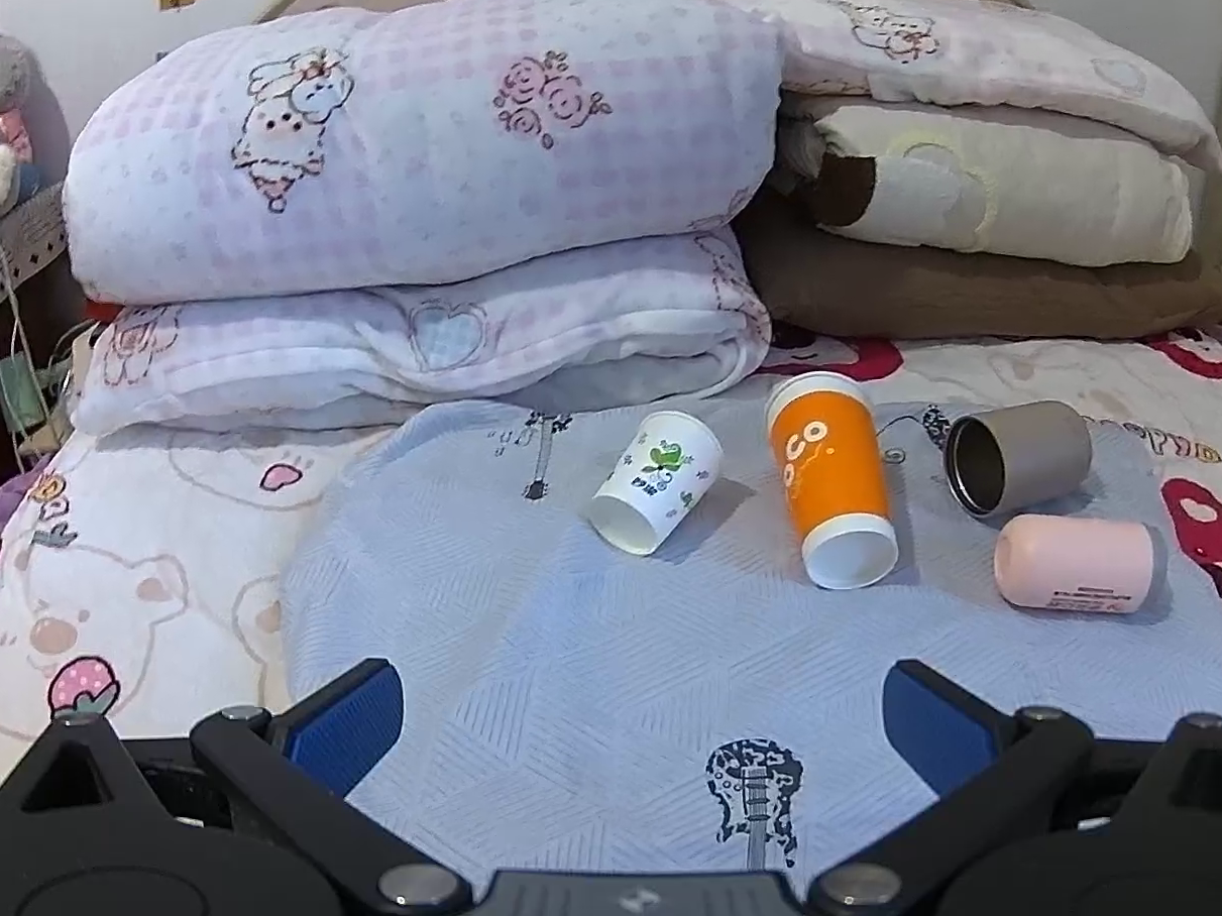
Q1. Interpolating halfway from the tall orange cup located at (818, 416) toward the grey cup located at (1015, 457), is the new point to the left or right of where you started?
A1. right

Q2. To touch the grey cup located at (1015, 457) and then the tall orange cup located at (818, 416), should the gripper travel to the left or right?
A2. left

